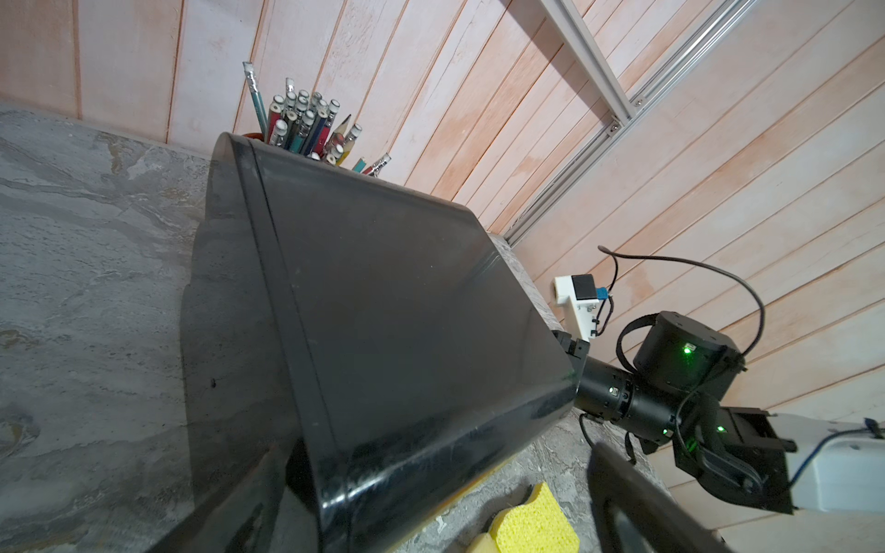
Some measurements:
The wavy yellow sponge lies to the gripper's right.
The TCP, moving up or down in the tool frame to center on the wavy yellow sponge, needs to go 25.9 centimeters down.
